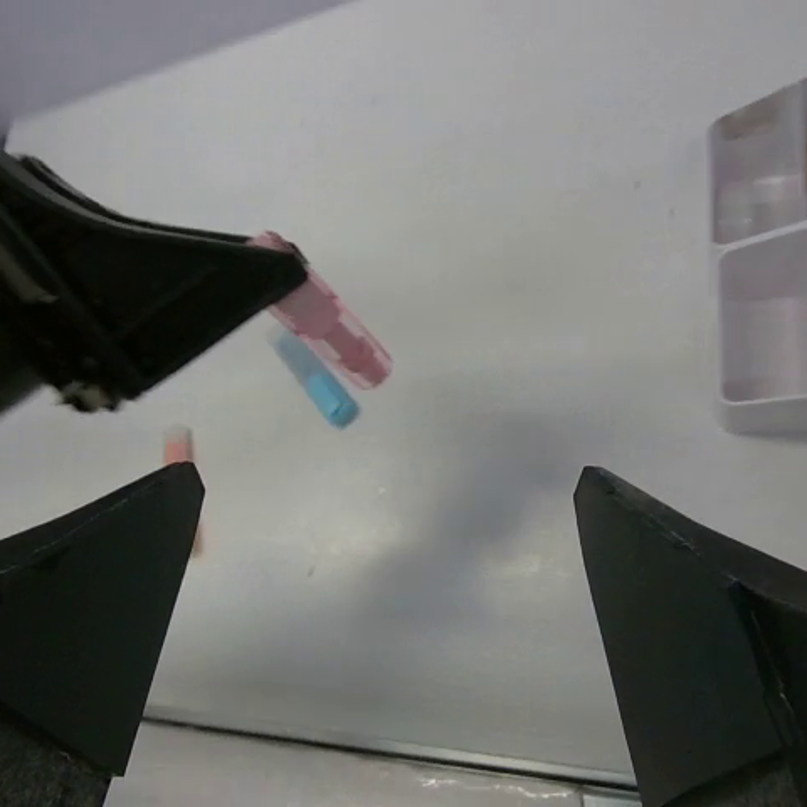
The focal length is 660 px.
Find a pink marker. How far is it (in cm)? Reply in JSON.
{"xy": [311, 311], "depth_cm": 28.8}
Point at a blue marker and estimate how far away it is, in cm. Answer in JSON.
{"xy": [330, 395], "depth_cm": 52.7}
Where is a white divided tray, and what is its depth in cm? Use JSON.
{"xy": [785, 242], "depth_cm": 35.7}
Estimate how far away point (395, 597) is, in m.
0.472
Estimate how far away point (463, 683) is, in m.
0.435
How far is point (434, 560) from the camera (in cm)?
46.8
